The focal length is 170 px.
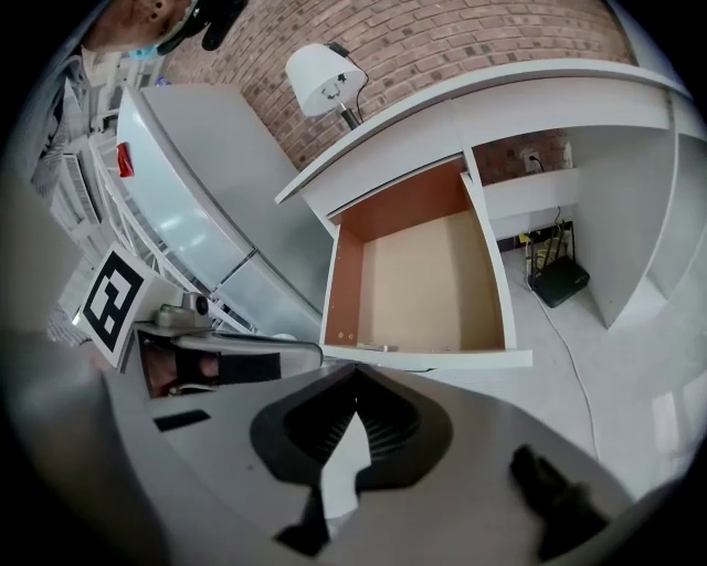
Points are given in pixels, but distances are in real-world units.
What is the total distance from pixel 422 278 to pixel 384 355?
20.1 cm

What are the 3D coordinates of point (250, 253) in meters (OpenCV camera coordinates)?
(-0.329, -0.079, 0.463)

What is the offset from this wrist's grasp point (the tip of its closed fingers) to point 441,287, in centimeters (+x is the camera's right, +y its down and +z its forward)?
(16.5, -3.6, 18.3)

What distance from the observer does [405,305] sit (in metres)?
0.324

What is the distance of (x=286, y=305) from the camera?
592 mm

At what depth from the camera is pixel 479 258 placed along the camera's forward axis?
10.23 inches

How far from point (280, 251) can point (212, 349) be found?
0.540 meters

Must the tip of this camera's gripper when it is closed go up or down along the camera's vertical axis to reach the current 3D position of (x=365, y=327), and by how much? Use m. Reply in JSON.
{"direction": "down", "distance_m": 0.057}

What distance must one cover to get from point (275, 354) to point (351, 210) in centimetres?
31.6

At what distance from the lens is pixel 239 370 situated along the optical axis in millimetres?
85

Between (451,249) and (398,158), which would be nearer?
(398,158)

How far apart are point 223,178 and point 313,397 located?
26.14 inches

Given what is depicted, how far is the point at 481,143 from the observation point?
170mm

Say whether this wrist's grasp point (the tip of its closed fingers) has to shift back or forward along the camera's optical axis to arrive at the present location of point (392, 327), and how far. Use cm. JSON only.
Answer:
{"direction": "forward", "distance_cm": 21.9}

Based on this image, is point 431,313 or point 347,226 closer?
point 431,313

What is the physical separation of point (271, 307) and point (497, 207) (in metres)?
1.008

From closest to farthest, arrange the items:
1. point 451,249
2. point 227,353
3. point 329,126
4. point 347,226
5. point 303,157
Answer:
point 227,353, point 451,249, point 347,226, point 329,126, point 303,157

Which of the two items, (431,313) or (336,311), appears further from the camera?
(336,311)

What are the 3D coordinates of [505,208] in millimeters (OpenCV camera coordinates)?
(596, -283, 502)

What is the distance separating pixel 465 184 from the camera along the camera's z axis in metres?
0.216

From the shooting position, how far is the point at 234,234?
428 mm

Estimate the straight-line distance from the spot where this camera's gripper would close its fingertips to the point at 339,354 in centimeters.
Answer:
11.4

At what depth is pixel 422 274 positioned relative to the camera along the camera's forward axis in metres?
0.323

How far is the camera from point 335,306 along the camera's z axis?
33.4cm

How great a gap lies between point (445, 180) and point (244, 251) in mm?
542

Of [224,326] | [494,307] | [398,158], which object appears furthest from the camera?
[224,326]

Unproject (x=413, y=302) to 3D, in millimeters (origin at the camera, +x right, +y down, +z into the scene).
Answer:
(113, 46, 315)
